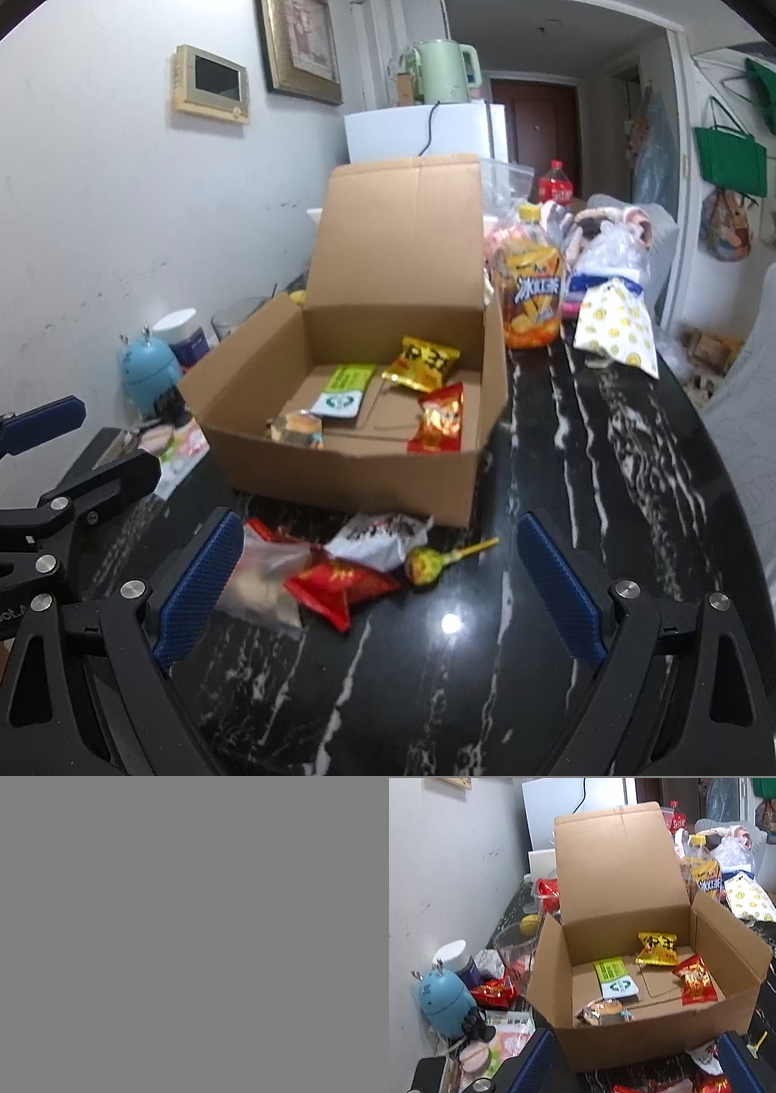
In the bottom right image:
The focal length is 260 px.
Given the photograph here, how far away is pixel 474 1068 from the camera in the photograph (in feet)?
0.987

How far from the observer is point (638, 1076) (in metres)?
0.266

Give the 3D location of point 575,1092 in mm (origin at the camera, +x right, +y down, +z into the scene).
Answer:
(-16, 180, 264)

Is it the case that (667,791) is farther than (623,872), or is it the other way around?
(667,791)

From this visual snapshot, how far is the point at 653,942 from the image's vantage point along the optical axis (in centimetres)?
43.0

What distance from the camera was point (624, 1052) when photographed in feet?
0.876

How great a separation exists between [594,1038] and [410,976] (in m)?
0.310

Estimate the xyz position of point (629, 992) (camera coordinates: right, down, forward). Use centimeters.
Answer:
(6.8, 8.3, 37.0)

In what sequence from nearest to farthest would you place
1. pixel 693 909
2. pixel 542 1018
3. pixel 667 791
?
pixel 542 1018, pixel 693 909, pixel 667 791

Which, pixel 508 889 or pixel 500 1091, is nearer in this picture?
pixel 500 1091

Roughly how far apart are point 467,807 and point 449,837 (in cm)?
17.2

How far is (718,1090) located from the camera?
0.192 metres

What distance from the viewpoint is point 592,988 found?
0.423 metres

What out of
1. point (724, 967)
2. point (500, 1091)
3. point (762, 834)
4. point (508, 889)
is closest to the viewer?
point (500, 1091)

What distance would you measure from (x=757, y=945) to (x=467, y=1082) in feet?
1.375

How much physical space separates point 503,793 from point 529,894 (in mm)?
512

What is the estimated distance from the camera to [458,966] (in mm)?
414

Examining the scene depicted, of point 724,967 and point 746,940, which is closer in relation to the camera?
point 746,940

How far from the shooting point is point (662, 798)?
3.502 metres

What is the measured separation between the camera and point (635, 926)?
45.6cm

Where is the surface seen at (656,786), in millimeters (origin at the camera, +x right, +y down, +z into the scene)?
(1008, -2332, 3437)

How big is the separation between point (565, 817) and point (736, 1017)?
49.2cm

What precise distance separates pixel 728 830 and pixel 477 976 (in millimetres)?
827
